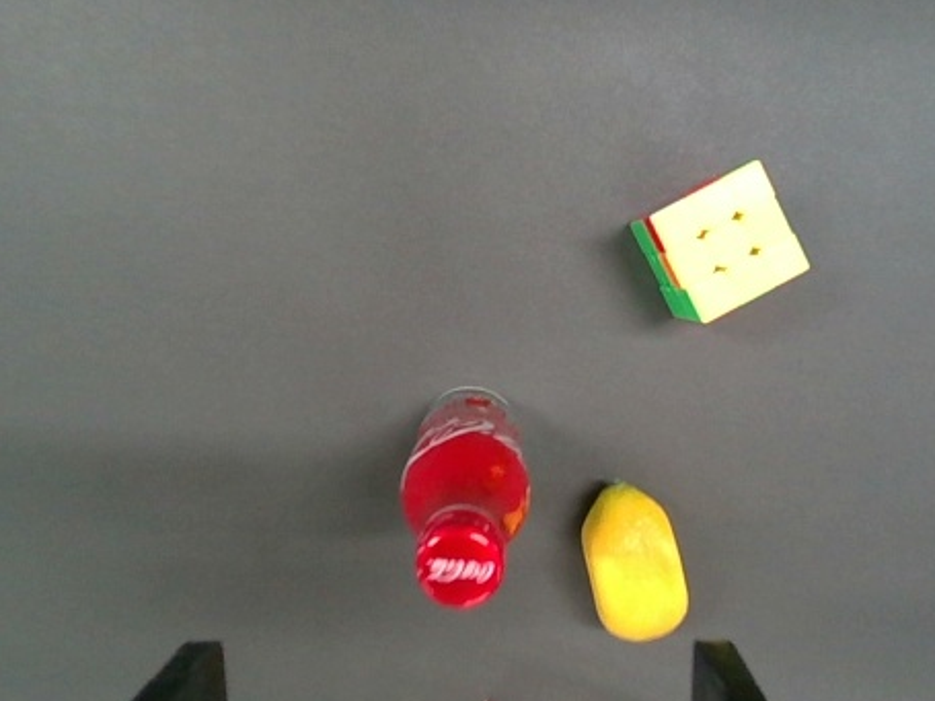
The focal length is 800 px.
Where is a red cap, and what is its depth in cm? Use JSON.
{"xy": [461, 545], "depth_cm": 24.7}
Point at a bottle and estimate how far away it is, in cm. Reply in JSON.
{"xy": [465, 494], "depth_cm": 28.5}
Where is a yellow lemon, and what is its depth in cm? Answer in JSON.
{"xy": [629, 547], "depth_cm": 39.5}
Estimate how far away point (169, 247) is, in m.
0.408
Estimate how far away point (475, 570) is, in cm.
24.8
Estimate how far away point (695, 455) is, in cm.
43.6
